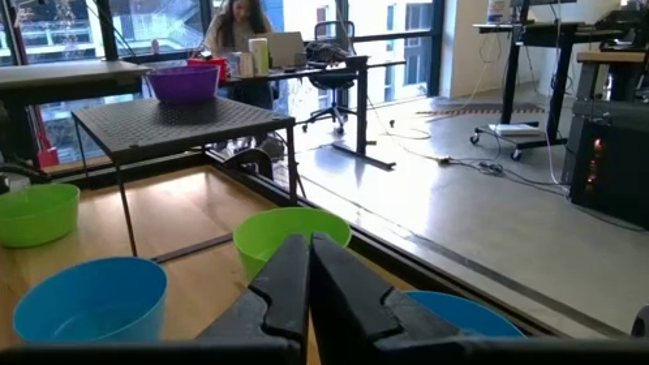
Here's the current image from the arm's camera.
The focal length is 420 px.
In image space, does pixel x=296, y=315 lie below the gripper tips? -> yes
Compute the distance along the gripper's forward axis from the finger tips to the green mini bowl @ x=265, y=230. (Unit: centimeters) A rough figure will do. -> 33 cm
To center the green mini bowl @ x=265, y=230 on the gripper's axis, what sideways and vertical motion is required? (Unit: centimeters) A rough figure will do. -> 2 cm to the left, 17 cm down
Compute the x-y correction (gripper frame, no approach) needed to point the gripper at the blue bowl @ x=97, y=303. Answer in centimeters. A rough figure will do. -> 17 cm to the left, 19 cm down
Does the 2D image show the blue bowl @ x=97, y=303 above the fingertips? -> no
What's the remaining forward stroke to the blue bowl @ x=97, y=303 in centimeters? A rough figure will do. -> 23 cm
